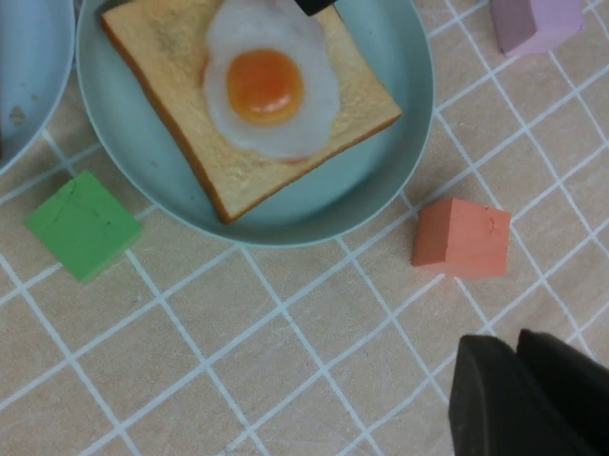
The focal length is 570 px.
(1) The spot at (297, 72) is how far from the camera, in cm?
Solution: 29.4
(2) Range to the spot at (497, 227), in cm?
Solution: 30.7
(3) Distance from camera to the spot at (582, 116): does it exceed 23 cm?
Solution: yes
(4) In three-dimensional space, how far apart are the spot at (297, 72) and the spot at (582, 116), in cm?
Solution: 20.1
